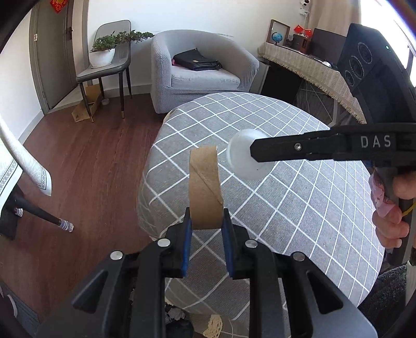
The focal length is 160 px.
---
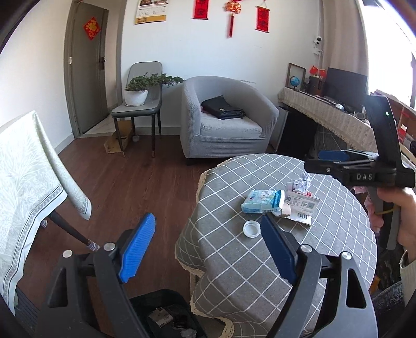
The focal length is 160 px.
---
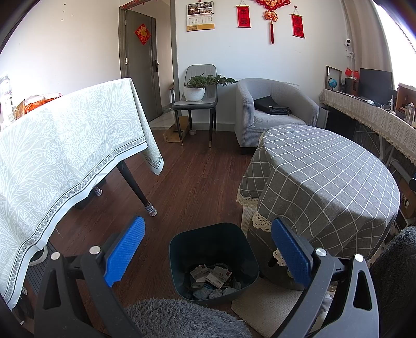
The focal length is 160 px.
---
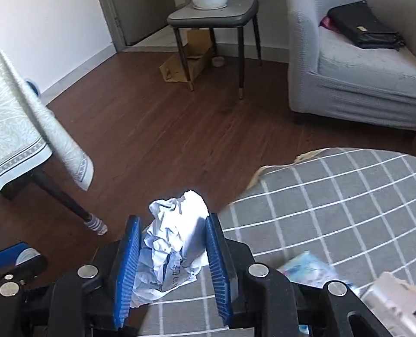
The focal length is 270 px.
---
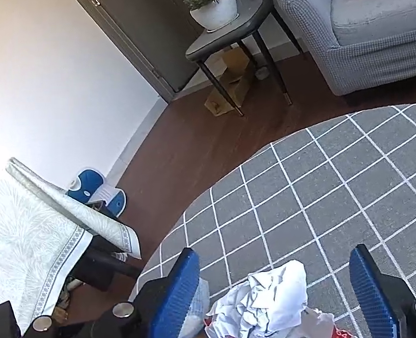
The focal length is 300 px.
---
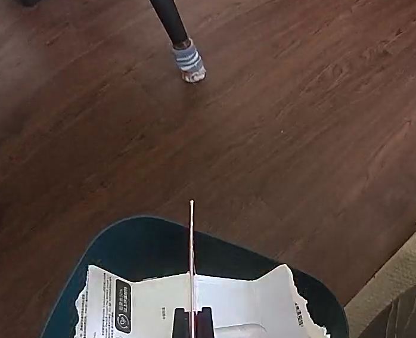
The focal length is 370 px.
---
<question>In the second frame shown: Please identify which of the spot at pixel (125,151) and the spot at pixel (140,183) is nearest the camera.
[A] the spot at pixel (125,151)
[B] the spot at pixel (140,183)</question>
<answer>B</answer>
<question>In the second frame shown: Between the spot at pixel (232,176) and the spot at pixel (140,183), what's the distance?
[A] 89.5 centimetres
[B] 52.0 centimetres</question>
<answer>A</answer>
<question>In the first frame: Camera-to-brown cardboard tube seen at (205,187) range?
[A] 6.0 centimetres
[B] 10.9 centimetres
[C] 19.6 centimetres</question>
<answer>B</answer>
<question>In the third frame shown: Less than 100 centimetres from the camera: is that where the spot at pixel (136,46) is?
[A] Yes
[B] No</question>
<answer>B</answer>
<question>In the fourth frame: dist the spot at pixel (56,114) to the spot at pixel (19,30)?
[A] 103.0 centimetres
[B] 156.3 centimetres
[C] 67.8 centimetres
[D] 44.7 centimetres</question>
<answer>C</answer>
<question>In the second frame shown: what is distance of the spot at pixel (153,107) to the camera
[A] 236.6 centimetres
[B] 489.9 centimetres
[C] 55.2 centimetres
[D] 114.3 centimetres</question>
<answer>D</answer>
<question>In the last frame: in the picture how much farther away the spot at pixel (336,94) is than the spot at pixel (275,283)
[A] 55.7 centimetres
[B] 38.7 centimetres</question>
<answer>A</answer>
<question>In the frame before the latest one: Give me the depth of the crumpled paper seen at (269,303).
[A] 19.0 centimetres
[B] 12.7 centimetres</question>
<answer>B</answer>
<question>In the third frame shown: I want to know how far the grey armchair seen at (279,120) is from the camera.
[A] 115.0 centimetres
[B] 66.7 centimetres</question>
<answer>A</answer>
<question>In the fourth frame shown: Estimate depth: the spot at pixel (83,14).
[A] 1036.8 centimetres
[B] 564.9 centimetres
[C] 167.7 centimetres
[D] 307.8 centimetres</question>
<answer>C</answer>
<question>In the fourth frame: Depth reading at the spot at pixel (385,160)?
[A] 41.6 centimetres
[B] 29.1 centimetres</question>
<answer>B</answer>
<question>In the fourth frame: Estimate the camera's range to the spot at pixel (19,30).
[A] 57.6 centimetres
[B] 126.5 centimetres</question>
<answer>B</answer>
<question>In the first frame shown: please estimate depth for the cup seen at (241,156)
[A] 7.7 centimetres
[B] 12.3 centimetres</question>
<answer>B</answer>
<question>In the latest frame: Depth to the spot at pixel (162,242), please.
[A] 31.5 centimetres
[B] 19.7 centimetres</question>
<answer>A</answer>
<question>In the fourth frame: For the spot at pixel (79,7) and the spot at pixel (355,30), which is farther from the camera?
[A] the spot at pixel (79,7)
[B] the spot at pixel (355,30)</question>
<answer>A</answer>
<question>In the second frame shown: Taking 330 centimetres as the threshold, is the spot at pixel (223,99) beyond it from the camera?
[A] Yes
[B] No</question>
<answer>B</answer>
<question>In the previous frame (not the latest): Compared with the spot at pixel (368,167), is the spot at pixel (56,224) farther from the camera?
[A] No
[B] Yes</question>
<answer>B</answer>
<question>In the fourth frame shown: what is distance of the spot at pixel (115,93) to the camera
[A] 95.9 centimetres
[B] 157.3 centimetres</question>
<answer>B</answer>
